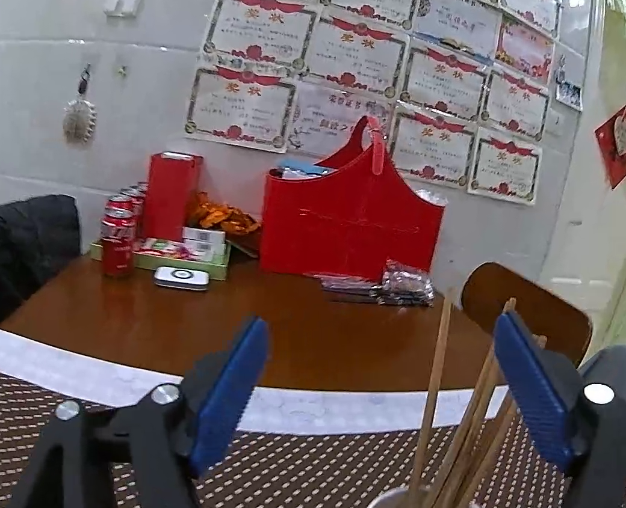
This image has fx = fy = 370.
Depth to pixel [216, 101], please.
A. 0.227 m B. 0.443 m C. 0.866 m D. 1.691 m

C

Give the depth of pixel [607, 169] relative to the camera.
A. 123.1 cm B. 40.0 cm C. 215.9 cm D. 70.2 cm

A

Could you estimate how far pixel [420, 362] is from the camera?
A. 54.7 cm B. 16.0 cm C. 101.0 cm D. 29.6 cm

A

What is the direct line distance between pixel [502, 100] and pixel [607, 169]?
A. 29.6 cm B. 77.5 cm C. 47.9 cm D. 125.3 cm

B

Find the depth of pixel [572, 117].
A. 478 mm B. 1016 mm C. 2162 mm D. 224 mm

B

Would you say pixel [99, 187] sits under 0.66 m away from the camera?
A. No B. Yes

A

